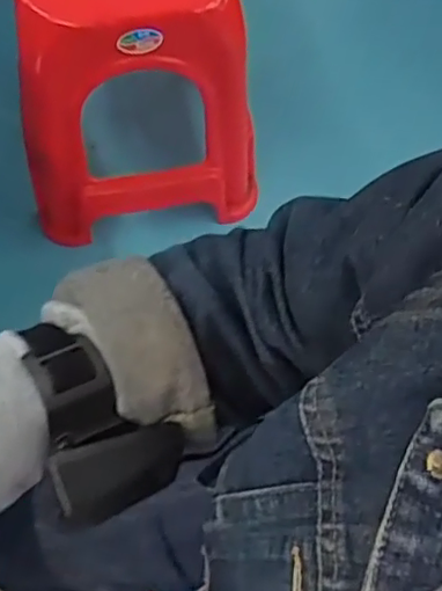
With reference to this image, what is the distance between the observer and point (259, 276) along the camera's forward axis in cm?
33.6

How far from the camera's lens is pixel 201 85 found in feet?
3.321

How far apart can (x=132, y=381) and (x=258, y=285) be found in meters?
0.076

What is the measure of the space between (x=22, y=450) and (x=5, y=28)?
116.6 cm

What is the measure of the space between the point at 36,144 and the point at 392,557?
3.371 ft

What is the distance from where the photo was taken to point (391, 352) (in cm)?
23.4

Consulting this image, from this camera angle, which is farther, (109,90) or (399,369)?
(109,90)

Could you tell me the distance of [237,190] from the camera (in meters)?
1.296

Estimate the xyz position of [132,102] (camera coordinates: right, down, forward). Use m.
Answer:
(-0.158, -0.343, 1.214)

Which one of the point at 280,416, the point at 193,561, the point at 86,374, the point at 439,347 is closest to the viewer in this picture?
the point at 439,347

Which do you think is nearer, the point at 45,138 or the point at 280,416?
the point at 280,416

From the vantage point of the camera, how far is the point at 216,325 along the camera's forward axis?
13.66 inches

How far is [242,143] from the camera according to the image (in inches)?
47.82

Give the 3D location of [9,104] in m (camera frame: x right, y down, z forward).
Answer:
(-0.417, -0.376, 1.341)

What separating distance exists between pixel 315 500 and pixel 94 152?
1.178 meters

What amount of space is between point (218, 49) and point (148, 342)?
2.363 feet

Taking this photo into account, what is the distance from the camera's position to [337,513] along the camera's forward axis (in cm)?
24.8

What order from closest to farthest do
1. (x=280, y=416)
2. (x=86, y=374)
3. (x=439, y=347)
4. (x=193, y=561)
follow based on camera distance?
(x=439, y=347)
(x=280, y=416)
(x=86, y=374)
(x=193, y=561)

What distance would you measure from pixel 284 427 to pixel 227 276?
104 mm

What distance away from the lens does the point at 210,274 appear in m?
0.356

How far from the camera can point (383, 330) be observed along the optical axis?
23.8 cm

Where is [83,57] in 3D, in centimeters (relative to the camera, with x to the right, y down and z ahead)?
(-18.7, -32.4, 92.6)

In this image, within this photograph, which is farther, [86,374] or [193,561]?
[193,561]
